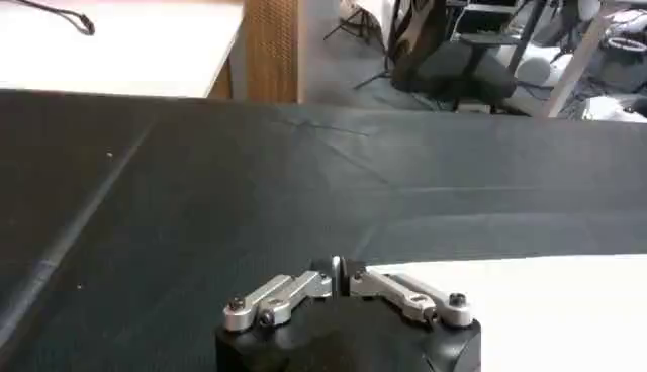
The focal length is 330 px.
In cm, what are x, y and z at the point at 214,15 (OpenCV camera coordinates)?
(-22.2, -35.5, 69.1)

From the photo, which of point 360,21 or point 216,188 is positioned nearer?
point 216,188

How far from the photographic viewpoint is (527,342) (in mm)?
201

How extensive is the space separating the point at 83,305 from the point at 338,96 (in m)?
2.24

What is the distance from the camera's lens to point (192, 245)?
0.789 ft

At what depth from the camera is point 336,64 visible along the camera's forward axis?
2.76m

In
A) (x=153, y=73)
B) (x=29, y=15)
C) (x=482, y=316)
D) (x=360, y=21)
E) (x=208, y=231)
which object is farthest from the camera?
(x=360, y=21)

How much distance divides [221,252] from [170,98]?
24.6cm

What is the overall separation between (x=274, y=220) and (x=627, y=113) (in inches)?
81.17

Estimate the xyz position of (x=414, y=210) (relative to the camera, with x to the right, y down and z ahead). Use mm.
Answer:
(78, 21, 279)

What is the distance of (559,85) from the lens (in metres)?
1.54

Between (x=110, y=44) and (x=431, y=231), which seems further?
(x=110, y=44)

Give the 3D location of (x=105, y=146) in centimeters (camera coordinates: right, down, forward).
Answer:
(-20.9, -3.9, 32.1)

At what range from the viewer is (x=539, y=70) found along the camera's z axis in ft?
7.63

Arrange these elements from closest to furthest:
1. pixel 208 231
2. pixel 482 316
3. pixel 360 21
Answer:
pixel 482 316, pixel 208 231, pixel 360 21

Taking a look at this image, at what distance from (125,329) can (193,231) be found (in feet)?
0.25

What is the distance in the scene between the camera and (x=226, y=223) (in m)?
0.26

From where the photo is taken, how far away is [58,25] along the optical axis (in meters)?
0.59

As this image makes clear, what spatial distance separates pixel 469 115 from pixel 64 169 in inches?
16.92

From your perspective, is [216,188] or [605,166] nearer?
[216,188]

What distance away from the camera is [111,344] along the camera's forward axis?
0.19 meters

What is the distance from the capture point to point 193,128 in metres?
0.35

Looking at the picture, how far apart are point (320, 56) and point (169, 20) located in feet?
7.84
